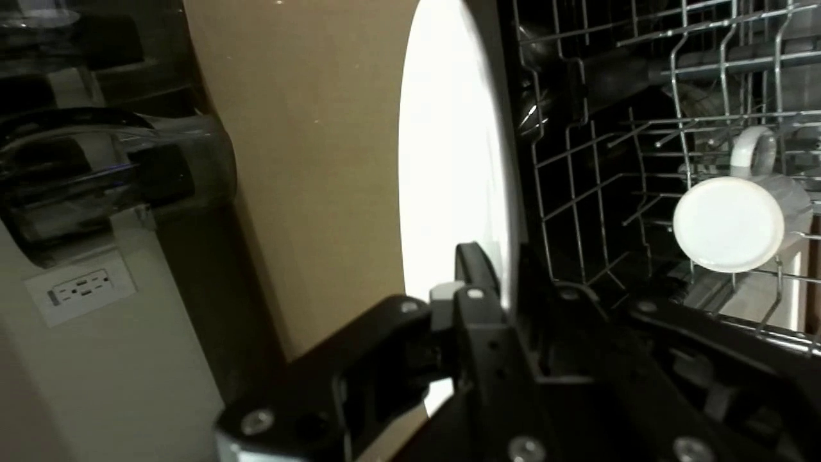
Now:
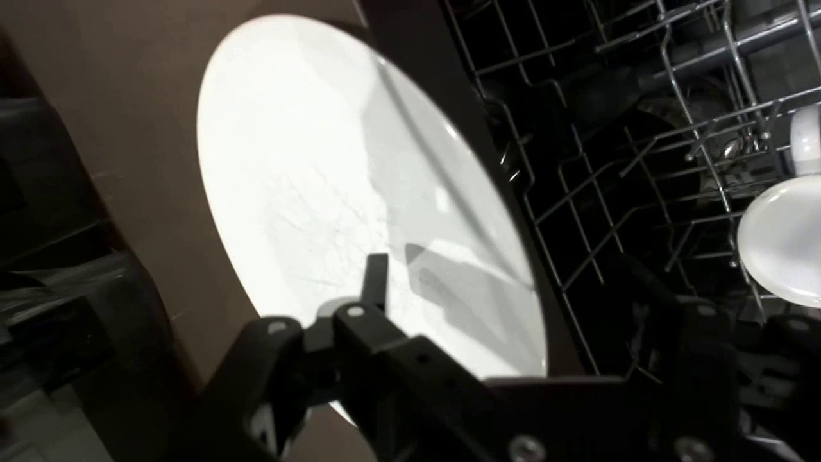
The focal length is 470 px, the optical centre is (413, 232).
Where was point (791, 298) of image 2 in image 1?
[694, 259]
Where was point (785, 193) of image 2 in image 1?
[714, 187]
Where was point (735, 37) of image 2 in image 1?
[727, 58]
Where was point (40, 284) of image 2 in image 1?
[150, 127]
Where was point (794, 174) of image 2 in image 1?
[728, 175]
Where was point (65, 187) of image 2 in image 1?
[172, 52]
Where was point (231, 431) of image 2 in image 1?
on the gripper
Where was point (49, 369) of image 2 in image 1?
[147, 194]
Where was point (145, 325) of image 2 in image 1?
[218, 178]
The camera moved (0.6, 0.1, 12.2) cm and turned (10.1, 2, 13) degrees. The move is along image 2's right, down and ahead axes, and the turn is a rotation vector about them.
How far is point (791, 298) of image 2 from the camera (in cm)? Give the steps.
In image 1: (694, 259)
Lens distortion: small
Corrected for the turn = (694, 259) rotated by (-10.1, -2, -13) degrees = (684, 279)
Parallax in x = 684 - 791 = -107 px
Pixels from centre = 684 - 413 = 271 px
Depth = (focal length * move right - pixels from centre * move ahead) / parallax = (470 * 0.6 - 271 * 12.2) / (-107) = (282 - 3306.2) / (-107) = -3024.2 / (-107) = 28.3 cm
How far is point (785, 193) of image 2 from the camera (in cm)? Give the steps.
In image 1: (714, 187)
Lens distortion: small
Corrected for the turn = (714, 187) rotated by (-10.1, -2, -13) degrees = (680, 207)
Parallax in x = 680 - 785 = -105 px
Pixels from centre = 680 - 413 = 267 px
Depth = (focal length * move right - pixels from centre * move ahead) / parallax = (470 * 0.6 - 267 * 12.2) / (-105) = (282 - 3257.4) / (-105) = -2975.4 / (-105) = 28.3 cm
